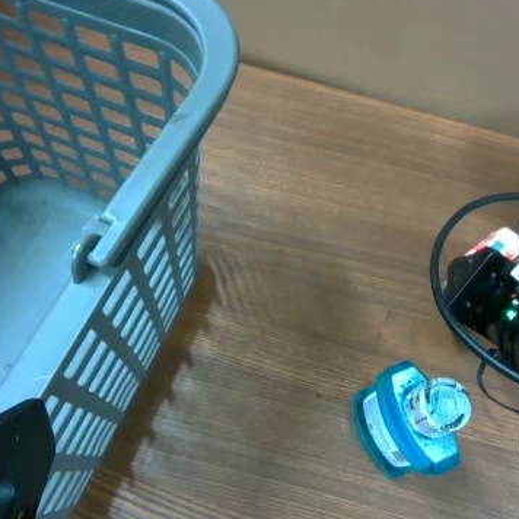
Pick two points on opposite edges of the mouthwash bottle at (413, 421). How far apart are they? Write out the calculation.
True span ≈ 7.1 cm
Edges: (409, 361), (417, 470)
Span in the image = √((417 - 409)² + (470 - 361)²) = 109 px
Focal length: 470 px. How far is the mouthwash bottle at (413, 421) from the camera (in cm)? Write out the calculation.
Depth = focal length · true span / span in the image = 470 · 7.1 / 109 = 30.6 cm
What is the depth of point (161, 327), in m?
0.383
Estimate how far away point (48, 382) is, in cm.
17.1
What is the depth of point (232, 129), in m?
0.582
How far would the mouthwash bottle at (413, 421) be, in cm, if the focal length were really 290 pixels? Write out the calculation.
Depth = focal length · true span / span in the image = 290 · 7.1 / 109 = 18.9 cm
